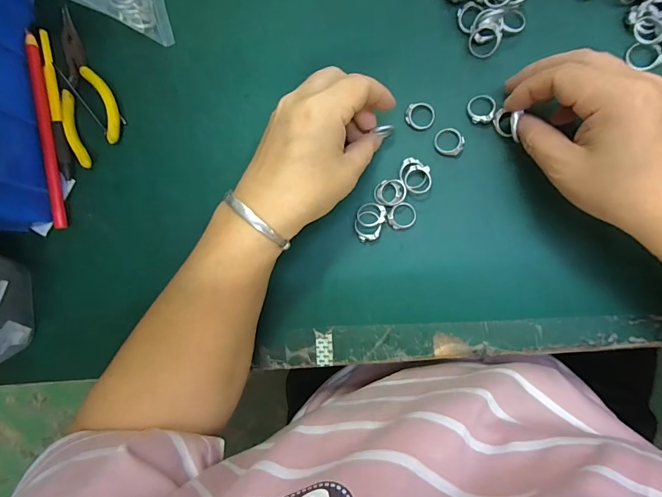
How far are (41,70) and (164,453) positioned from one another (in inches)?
12.47

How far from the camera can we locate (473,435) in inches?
8.53

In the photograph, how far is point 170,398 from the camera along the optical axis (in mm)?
234

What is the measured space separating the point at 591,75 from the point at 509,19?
0.104 m

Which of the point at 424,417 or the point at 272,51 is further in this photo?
the point at 272,51

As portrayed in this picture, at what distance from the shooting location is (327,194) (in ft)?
0.765

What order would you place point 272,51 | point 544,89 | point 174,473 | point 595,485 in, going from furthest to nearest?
1. point 272,51
2. point 544,89
3. point 174,473
4. point 595,485

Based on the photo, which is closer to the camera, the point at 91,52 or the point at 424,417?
the point at 424,417

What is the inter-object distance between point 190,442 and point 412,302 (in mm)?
173

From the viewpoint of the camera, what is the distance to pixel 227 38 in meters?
0.312

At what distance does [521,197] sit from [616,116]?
0.279 feet

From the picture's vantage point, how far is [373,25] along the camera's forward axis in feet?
0.979

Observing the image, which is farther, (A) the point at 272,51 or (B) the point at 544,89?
(A) the point at 272,51

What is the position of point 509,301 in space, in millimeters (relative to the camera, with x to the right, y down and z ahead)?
(130, 39, 276)

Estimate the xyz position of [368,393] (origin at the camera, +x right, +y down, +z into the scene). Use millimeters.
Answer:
(25, 97, 254)

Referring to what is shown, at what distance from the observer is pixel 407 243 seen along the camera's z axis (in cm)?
28.6

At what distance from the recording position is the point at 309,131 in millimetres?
217

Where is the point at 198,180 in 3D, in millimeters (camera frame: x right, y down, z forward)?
(-108, -56, 310)

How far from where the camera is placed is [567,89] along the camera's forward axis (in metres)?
0.215

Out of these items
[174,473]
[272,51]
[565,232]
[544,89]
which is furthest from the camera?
[272,51]

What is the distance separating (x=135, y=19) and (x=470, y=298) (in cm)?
34.1

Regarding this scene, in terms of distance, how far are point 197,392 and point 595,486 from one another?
0.214 meters

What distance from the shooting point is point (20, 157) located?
295 millimetres
